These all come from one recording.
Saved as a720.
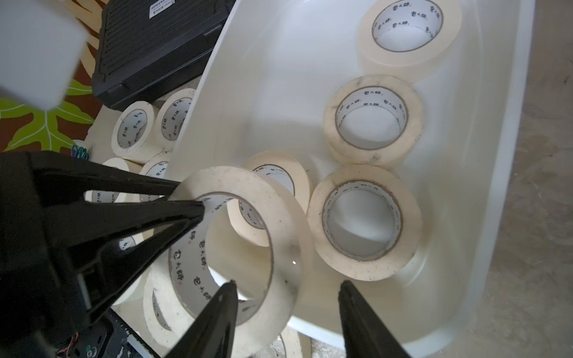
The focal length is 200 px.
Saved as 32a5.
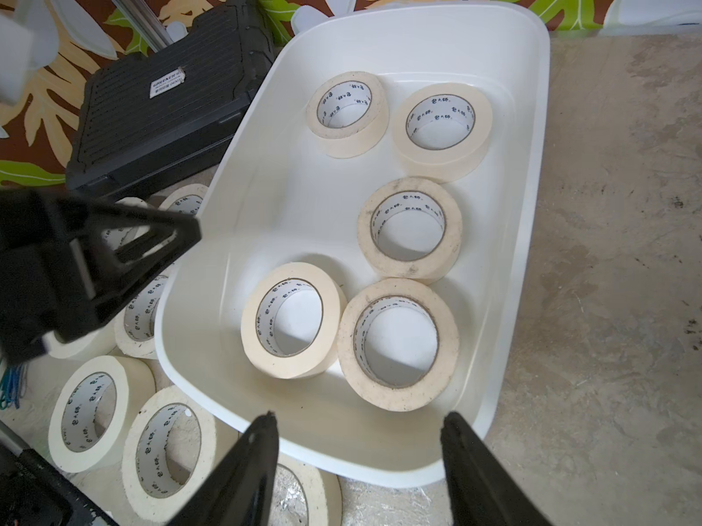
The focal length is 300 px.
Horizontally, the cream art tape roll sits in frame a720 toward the right.
